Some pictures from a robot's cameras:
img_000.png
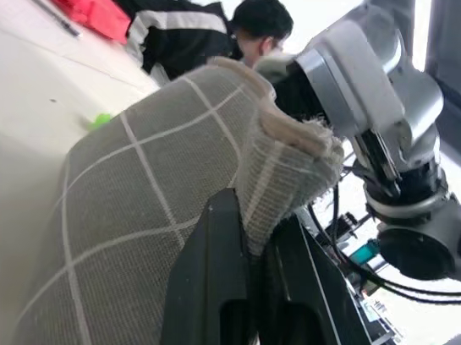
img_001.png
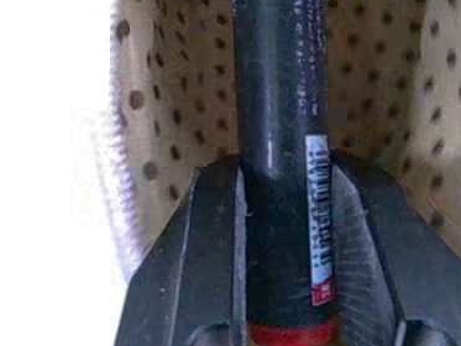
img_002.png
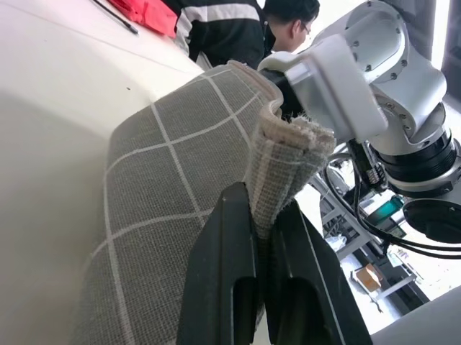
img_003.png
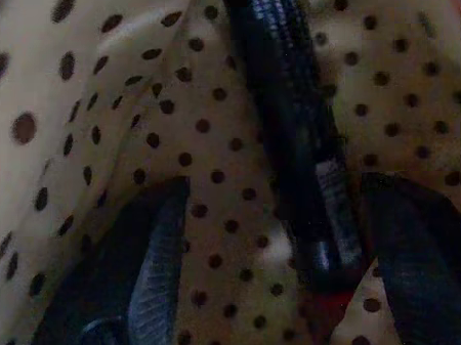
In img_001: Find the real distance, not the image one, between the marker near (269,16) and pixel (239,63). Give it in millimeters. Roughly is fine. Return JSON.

{"value_mm": 11}

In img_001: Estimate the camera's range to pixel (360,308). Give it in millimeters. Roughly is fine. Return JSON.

{"value_mm": 75}

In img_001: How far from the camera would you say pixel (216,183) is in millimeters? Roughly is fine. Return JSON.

{"value_mm": 84}

